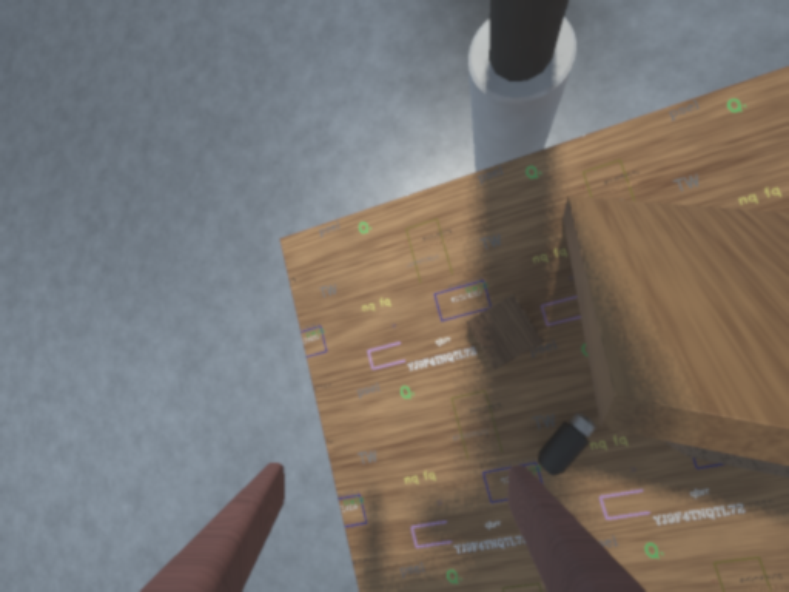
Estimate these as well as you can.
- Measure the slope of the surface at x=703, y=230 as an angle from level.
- approximately 53 deg
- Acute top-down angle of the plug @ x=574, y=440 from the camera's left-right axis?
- approximately 52 deg
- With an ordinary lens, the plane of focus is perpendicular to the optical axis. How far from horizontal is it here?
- approximately 14 deg
